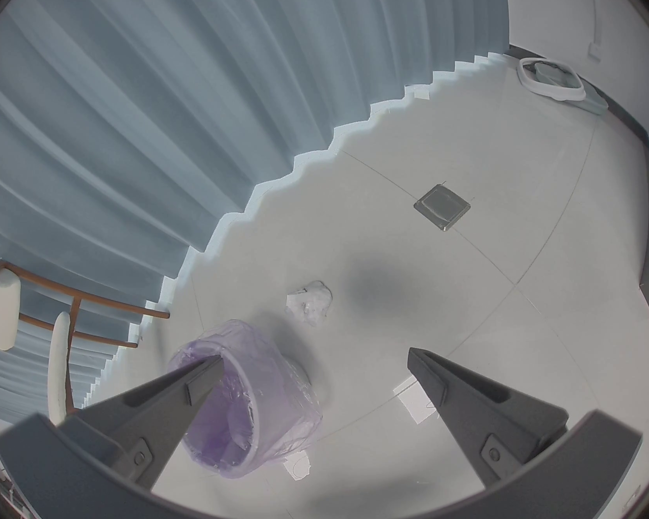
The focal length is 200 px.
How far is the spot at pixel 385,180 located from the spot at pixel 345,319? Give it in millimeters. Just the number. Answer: 427
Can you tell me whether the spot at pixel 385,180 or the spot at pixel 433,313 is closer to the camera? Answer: spot at pixel 433,313
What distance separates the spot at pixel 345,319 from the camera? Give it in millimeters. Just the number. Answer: 476
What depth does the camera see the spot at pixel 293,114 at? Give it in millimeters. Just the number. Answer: 545
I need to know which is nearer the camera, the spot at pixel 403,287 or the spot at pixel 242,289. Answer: spot at pixel 403,287
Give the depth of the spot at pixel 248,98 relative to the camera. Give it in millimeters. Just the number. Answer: 442
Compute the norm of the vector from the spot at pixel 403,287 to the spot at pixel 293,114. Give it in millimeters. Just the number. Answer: 597
